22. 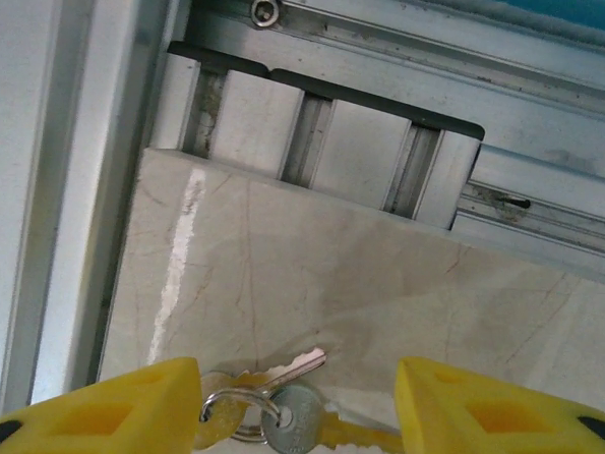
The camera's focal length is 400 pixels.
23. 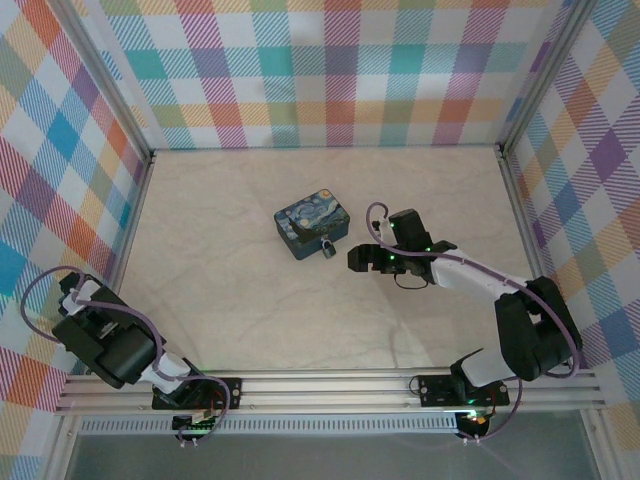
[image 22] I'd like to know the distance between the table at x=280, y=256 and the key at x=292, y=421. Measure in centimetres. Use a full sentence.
The distance separating the table at x=280, y=256 and the key at x=292, y=421 is roughly 4.5 cm.
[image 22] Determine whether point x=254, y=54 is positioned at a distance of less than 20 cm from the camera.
Yes.
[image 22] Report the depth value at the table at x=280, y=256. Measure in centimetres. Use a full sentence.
The z-distance from the camera to the table at x=280, y=256 is 9.9 cm.
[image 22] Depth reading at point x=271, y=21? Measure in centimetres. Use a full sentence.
The scene depth at point x=271, y=21 is 12.9 cm.
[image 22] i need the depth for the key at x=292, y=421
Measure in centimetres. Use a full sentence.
The distance between the lens and the key at x=292, y=421 is 10.5 cm.
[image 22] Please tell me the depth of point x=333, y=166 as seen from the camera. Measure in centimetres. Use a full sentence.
Point x=333, y=166 is at a depth of 11.0 cm.
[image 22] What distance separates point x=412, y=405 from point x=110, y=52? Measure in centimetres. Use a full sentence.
Going straight from point x=412, y=405 to point x=110, y=52 covers 10.5 cm.
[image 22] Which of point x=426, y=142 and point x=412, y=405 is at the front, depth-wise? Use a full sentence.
Measured from the camera, the closer of point x=426, y=142 and point x=412, y=405 is point x=412, y=405.
